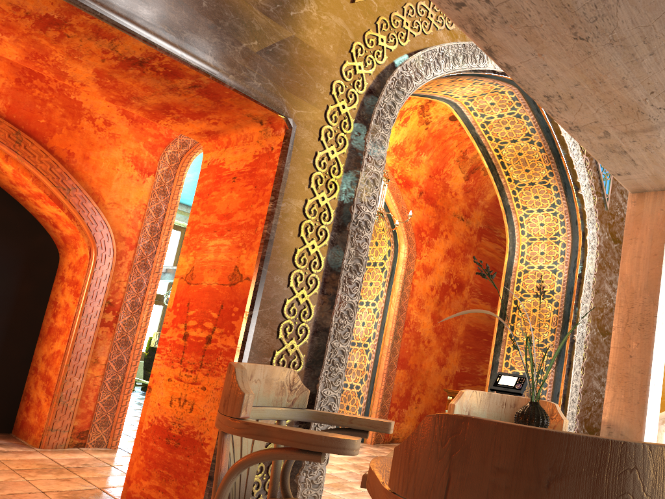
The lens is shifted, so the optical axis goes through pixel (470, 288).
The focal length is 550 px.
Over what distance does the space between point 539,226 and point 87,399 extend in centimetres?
546

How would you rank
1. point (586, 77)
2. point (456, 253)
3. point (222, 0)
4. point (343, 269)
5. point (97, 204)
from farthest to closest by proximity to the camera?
1. point (456, 253)
2. point (97, 204)
3. point (343, 269)
4. point (222, 0)
5. point (586, 77)

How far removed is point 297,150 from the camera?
3.68 meters

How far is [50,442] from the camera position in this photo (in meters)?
5.28

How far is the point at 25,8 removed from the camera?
275cm

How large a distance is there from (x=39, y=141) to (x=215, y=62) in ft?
10.5

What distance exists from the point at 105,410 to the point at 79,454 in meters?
0.53

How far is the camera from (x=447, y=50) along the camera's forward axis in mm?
4713

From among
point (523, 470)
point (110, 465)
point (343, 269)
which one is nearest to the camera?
point (523, 470)

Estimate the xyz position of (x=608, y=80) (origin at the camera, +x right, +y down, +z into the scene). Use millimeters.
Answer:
(550, -828, 2193)

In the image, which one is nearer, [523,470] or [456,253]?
[523,470]

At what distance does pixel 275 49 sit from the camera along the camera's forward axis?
3520 millimetres

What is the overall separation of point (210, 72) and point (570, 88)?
7.08 ft

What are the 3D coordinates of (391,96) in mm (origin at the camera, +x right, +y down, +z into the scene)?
(-588, -1466, 4210)

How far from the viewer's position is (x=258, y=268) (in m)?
3.51

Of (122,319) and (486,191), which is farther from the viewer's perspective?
(486,191)

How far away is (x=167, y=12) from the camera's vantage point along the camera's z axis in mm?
2998

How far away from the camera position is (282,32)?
11.7 feet

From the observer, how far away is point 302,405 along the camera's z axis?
2334mm

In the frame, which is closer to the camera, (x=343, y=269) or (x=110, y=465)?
(x=343, y=269)

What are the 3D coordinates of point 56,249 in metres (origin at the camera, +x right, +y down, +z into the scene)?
(-4.43, -0.42, 5.98)

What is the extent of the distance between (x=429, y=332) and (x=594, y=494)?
8800 mm

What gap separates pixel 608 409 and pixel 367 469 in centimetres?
417
